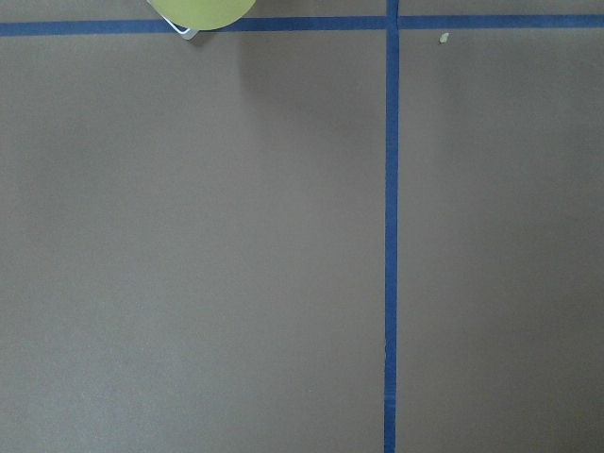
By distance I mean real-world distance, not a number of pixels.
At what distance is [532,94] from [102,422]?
1.454ft

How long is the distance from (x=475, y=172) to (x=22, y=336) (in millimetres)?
394

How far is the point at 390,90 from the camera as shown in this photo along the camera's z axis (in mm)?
341

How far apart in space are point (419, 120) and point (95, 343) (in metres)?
0.319

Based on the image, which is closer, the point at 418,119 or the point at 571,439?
the point at 418,119

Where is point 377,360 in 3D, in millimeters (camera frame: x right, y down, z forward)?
(63, 111, 368)

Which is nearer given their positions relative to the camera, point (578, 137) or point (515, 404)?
point (578, 137)

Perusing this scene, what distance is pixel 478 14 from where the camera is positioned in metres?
0.335

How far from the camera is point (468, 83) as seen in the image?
34.1cm

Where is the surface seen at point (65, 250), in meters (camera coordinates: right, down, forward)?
(-0.191, 0.017, 0.354)

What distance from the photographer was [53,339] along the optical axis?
0.363 metres

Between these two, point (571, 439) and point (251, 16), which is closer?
point (251, 16)

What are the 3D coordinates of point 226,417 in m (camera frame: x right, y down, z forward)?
(-0.064, 0.160, 0.373)

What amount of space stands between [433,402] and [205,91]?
0.317 m

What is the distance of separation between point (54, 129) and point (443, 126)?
0.999 feet

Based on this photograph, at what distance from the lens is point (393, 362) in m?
0.368

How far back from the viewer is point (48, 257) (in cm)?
35.5

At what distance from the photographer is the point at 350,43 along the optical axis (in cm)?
33.7

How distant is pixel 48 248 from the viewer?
354 millimetres

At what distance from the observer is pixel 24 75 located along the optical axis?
33.7 cm
